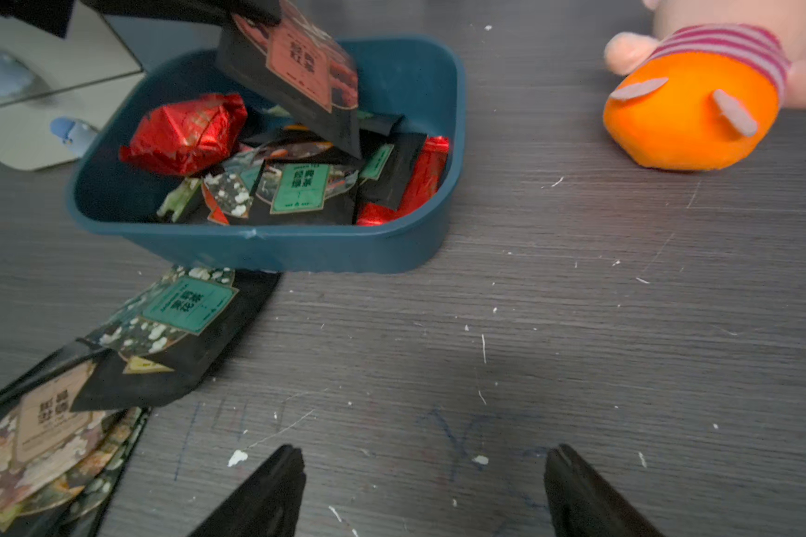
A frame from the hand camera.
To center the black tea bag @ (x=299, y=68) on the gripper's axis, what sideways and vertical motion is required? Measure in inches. 3.1 left / 4.3 up
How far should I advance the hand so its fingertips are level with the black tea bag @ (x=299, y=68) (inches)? 5.8
